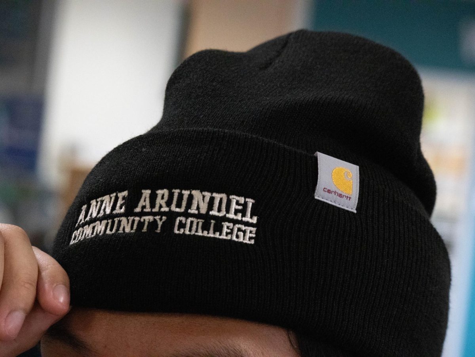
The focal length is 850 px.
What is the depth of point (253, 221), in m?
0.470
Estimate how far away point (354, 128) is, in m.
0.520
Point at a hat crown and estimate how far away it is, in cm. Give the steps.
Pixel: (309, 98)
Opposite edges: (171, 74), (421, 119)
Apparent span = √((421 - 171)² + (119 - 74)²) = 254 px
Real span ≈ 16.0 cm
Distance from the camera = focal length · real span / apparent span = 850 · 16.0 / 254 = 53.5 cm
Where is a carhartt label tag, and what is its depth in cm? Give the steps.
Pixel: (337, 182)
Opposite edges: (318, 151), (355, 212)
Apparent span = √((355 - 318)² + (212 - 151)²) = 71 px
Real span ≈ 4.1 cm
Distance from the camera = focal length · real span / apparent span = 850 · 4.1 / 71 = 49.1 cm
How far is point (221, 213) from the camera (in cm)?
47.1
